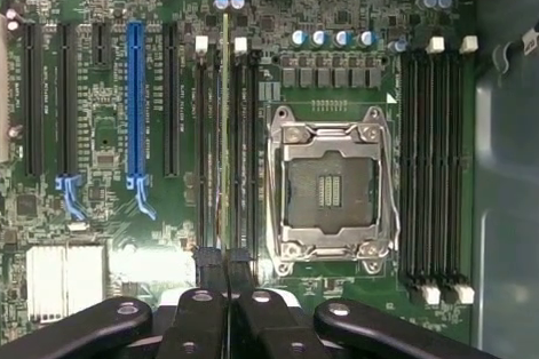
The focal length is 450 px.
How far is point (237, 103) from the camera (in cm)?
27.2
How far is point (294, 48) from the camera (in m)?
0.27
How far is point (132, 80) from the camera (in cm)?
26.8
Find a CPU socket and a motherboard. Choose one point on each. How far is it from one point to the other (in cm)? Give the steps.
CPU socket: pixel (331, 206), depth: about 27.3 cm
Motherboard: pixel (150, 109), depth: about 27.1 cm
Difference in the image plane: about 12.4 cm
Depth difference = 27.3 - 27.1 = 0.2 cm
Total distance = sqrt(difference in the image plane^2 + depth difference^2) = sqrt(12.4^2 + 0.2^2) = 12.4 cm
